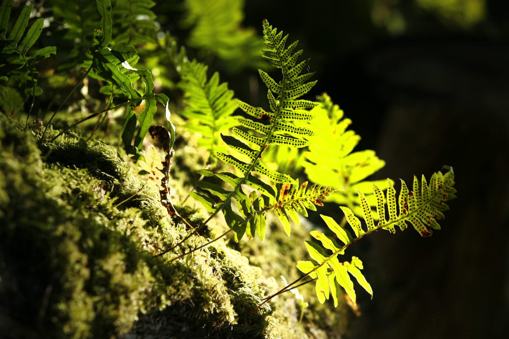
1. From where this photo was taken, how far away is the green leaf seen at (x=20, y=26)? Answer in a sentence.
From where the picture was taken, the green leaf seen at (x=20, y=26) is about 37.4 cm away.
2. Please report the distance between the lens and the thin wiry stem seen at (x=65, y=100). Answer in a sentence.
Seen from the camera, the thin wiry stem seen at (x=65, y=100) lies at a depth of 37.8 cm.
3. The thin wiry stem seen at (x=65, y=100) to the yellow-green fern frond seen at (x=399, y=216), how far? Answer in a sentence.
The thin wiry stem seen at (x=65, y=100) and the yellow-green fern frond seen at (x=399, y=216) sit about 30.4 cm from each other.
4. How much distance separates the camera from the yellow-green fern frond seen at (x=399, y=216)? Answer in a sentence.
Seen from the camera, the yellow-green fern frond seen at (x=399, y=216) lies at a depth of 38.3 cm.
